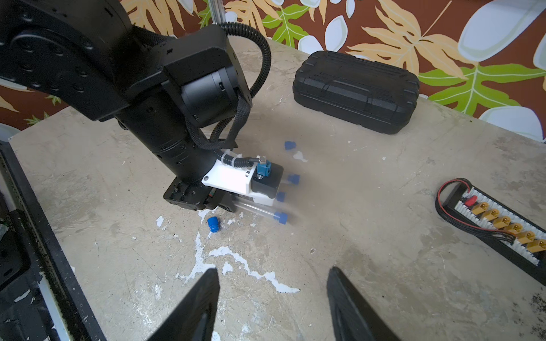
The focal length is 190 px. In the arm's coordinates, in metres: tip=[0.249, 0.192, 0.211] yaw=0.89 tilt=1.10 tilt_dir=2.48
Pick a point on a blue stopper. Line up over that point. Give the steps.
Blue stopper: pixel (213, 220)
Going straight down, the gripper lands at: (277, 305)
Offset right in the picture ≈ -0.102 m
Offset up in the picture ≈ 0.105 m
Picture right, in the arm's axes = (cos(yaw), sin(yaw)) = (cos(0.89), sin(0.89)) = (0.629, 0.777)
Picture up, in the arm's axes = (-sin(yaw), cos(yaw)) = (-0.777, 0.629)
Move = offset right * picture right + offset up * picture up = -0.102 * (0.629, 0.777) + 0.105 * (-0.777, 0.629) = (-0.146, -0.013) m
Goal = tip + move = (0.249, 0.192) + (-0.146, -0.013) = (0.103, 0.179) m
Length of the move = sqrt((-0.146)^2 + (-0.013)^2) = 0.147 m
Lined up already (within 0.02 m)? 0.147 >= 0.02, so no
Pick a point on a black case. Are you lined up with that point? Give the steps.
Black case: pixel (366, 93)
Going straight down, the gripper lands at: (277, 305)
Offset right in the picture ≈ 0.180 m
Offset up in the picture ≈ 0.324 m
Picture right, in the arm's axes = (cos(yaw), sin(yaw)) = (cos(0.89), sin(0.89)) = (0.629, 0.777)
Picture up, in the arm's axes = (-sin(yaw), cos(yaw)) = (-0.777, 0.629)
Move = offset right * picture right + offset up * picture up = 0.180 * (0.629, 0.777) + 0.324 * (-0.777, 0.629) = (-0.139, 0.344) m
Goal = tip + move = (0.249, 0.192) + (-0.139, 0.344) = (0.110, 0.536) m
Length of the move = sqrt((-0.139)^2 + 0.344^2) = 0.371 m
Lined up (within 0.02 m)? 0.371 >= 0.02, so no
